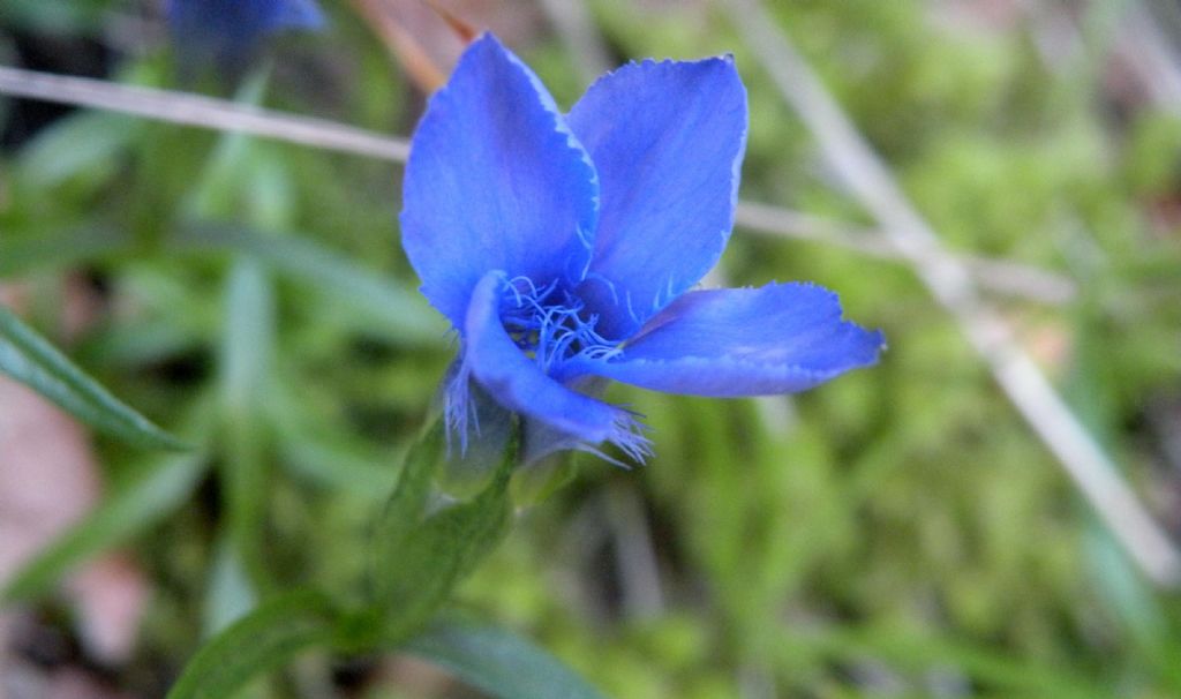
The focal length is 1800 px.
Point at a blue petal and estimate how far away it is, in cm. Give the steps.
Position in the image: (742, 344)
Opposite edges: (564, 367), (879, 332)
Apparent size = sqrt((879 - 564)^2 + (367 - 332)^2) = 317 px
Real size: about 1.8 cm
Distance from the camera = focal length * real size / apparent size = 1800 * 1.8 / 317 = 10.2 cm
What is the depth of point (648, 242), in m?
0.11
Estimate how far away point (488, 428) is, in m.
0.11
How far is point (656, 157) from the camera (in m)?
0.10
